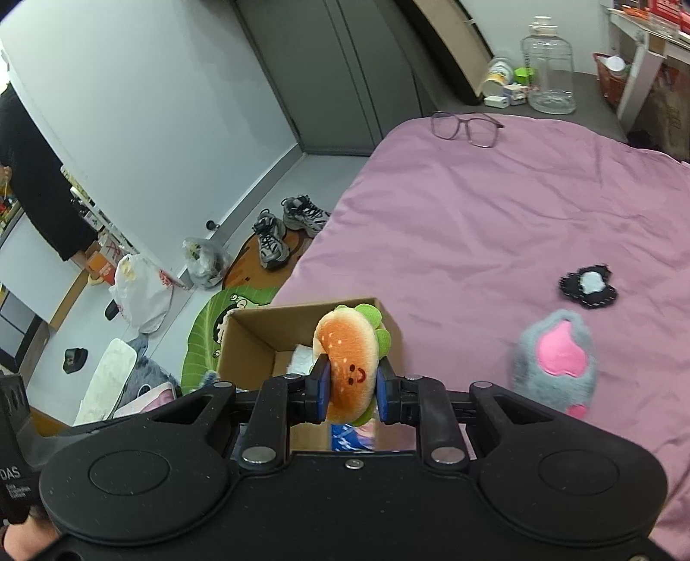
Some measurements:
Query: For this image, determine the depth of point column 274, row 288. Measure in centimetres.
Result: Approx. 107.8 cm.
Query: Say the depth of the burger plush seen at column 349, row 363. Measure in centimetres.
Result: Approx. 12.5 cm.
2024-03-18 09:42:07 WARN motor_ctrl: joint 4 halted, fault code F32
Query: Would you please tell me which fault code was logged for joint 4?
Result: The fault code logged for joint 4 was F32.
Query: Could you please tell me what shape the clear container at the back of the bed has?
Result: It is roughly cylindrical, narrowing to a neck at the top.
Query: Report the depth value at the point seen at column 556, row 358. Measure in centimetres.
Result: Approx. 20.4 cm.
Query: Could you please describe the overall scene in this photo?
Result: The photo shows a lived-in room with a bed covered by a plain pinkish-purple sheet, on which a pair of glasses and a few soft items are lying. A black gripper in the foreground is holding a plush toy above an open cardboard box. Shoes, bags and other household things are on the floor to the left, and a person in dark clothing is partly visible at the edge.
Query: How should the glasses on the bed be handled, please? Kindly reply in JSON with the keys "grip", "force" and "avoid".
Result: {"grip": "hold by the frame, such as the bridge", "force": "gentle", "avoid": "touching the lenses or bending the arms"}
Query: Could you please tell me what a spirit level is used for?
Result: A spirit level is used to check whether a surface is perfectly horizontal or vertical.
